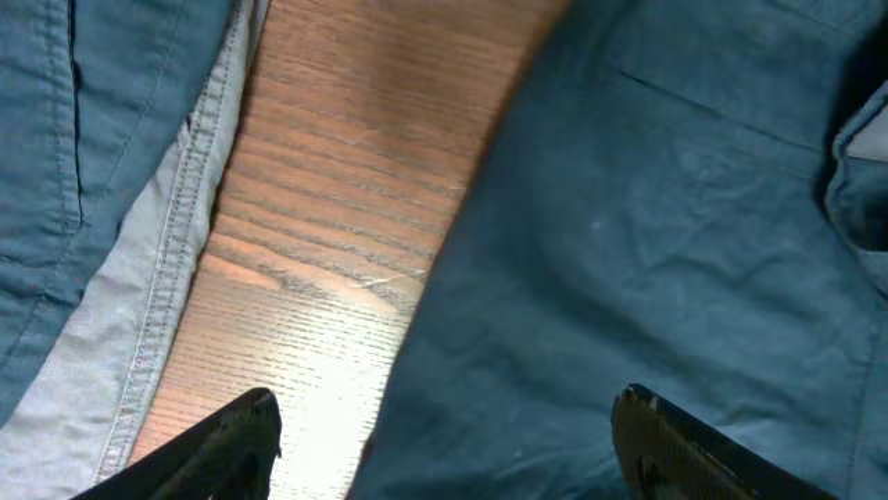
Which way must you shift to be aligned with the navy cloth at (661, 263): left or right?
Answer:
right
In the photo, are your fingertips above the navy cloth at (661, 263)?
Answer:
No
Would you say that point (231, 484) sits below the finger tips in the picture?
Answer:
Yes
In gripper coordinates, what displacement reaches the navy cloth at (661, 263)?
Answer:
114 millimeters to the right / 39 millimeters down / 141 millimeters forward
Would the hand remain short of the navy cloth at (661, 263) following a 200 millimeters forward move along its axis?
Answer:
No
